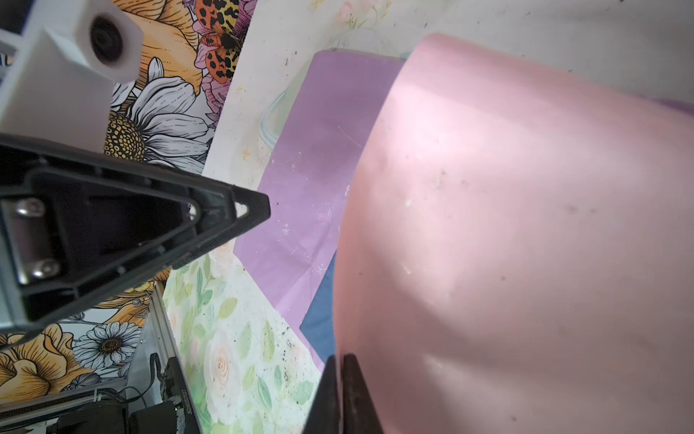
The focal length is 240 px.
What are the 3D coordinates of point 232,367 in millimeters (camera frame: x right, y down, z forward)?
(-149, 175, 332)

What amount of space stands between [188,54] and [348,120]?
1.359ft

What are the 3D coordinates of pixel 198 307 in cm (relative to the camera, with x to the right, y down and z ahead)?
(-24.7, 12.5, 42.2)

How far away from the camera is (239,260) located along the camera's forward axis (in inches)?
14.02

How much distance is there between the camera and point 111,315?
0.551m

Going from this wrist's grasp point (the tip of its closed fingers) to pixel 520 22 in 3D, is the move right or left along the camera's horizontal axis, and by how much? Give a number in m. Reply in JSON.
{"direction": "right", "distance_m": 0.124}

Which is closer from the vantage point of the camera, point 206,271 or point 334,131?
point 334,131

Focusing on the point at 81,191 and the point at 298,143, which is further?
the point at 298,143

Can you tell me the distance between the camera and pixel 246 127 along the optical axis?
15.80 inches

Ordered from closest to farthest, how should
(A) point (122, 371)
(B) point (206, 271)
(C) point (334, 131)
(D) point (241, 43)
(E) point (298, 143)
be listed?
(C) point (334, 131), (E) point (298, 143), (B) point (206, 271), (D) point (241, 43), (A) point (122, 371)

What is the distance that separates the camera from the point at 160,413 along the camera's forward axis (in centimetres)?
36.5

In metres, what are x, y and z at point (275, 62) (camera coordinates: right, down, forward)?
(-0.100, -0.240, 0.371)

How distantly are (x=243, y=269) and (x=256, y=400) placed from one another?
153mm

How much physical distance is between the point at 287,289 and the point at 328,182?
4.88 inches

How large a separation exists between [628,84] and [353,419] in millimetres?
198

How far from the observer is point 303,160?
0.965 ft

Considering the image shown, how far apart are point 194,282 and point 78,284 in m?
0.406

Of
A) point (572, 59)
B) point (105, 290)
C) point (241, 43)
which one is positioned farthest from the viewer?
point (241, 43)

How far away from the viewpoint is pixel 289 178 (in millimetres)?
308

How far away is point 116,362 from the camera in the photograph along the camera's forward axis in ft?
1.972

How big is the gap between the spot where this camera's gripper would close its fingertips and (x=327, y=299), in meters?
0.147

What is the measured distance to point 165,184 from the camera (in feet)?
0.330

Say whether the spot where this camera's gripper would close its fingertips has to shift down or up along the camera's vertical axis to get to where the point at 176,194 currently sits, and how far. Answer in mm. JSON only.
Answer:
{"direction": "up", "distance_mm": 64}

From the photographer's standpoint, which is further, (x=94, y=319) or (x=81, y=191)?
(x=94, y=319)

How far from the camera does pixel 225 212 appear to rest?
10.4 cm

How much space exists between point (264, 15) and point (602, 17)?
457mm

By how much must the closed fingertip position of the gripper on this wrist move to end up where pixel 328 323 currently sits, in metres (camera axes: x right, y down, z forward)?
(-0.011, 0.034, 0.141)
